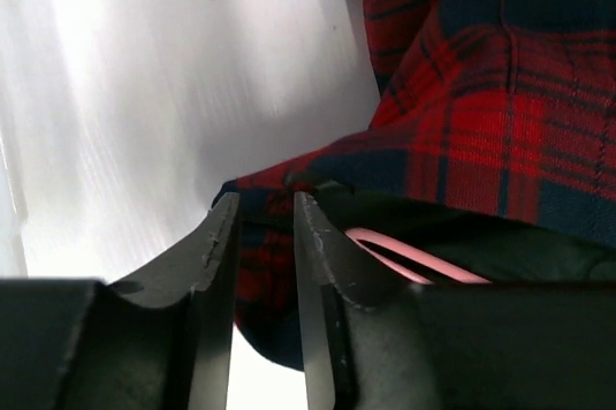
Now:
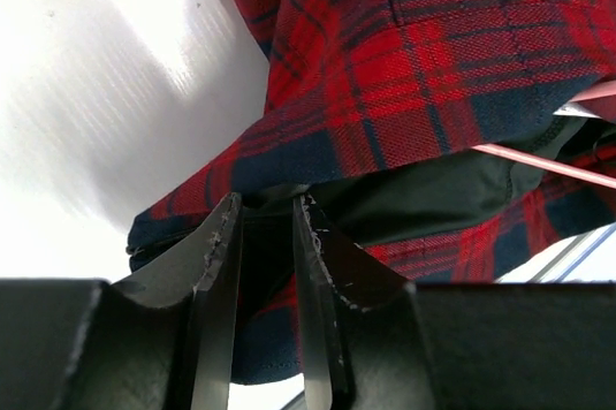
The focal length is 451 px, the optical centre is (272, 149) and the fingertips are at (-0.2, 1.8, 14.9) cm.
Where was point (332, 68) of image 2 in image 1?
[434, 106]
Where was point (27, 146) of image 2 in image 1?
[151, 114]
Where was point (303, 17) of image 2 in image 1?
[428, 63]
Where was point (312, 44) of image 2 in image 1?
[428, 88]
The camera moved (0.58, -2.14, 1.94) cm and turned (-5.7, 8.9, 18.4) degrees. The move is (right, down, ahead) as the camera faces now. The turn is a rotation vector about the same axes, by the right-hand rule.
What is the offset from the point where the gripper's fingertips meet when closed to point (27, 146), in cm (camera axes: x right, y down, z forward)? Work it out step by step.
Same point in image 1: (151, 114)
Lens distortion: small
Corrected for the turn = (151, 114) rotated by (5.7, -8.9, -18.4) degrees = (59, 120)
Disparity in x = 59 - 27 = 32 px
Pixels from centre = 59 - 272 = -213 px
Depth = (focal length * move right - pixels from centre * move ahead) / disparity = (451 * 0.58 - (-213) * 1.94) / 32 = (261.58 - (-413.22)) / 32 = 674.8 / 32 = 21.1 cm
Right of the camera = (x - centre x) * depth / focal length = (27 - 272) * 21.1 / 451 = -11.5 cm
Down from the camera = (y - centre y) * depth / focal length = (146 - 149) * 21.1 / 451 = -0.1 cm
Offset = (right, down, depth) - fingertips = (-11.5, -0.1, 21.1) - (-0.2, 1.8, 14.9) = (-11.3, -1.9, 6.2) cm
Between the fingers? no
